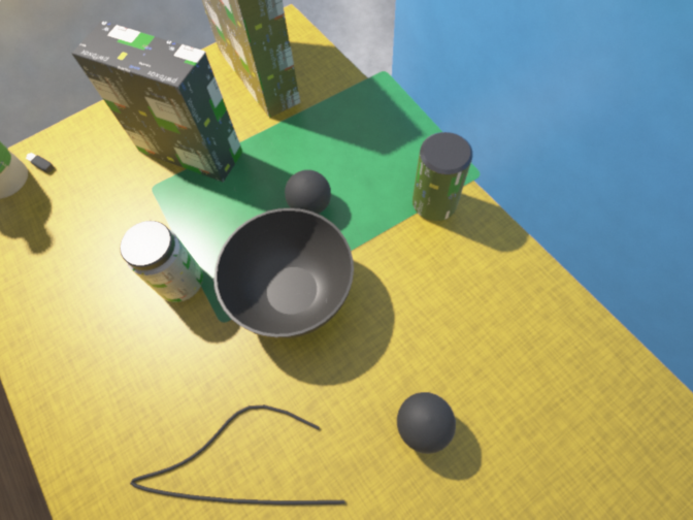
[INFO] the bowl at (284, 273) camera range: 0.66 m.
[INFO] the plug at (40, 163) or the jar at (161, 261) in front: The jar.
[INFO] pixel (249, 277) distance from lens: 0.64 m.
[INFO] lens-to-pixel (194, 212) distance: 0.71 m.
